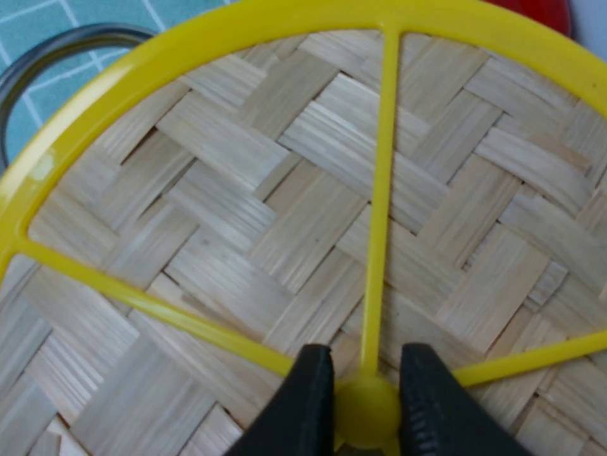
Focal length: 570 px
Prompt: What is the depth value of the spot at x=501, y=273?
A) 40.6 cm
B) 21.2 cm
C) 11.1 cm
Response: C

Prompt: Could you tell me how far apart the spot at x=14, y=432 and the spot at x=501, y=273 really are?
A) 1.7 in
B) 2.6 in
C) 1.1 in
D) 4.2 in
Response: D

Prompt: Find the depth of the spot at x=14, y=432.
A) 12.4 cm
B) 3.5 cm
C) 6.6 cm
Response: A

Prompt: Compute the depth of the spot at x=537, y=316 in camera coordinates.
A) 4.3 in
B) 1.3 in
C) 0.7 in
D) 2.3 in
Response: A

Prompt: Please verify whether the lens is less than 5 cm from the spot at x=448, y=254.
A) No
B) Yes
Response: A

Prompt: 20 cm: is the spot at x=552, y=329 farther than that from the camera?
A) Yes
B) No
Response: B

